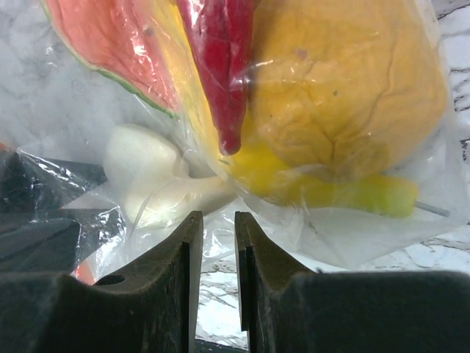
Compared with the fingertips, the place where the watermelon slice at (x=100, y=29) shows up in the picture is higher.
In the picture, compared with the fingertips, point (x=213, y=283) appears lower.
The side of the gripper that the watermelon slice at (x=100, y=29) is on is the left.
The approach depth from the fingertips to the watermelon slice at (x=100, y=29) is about 4.9 centimeters.
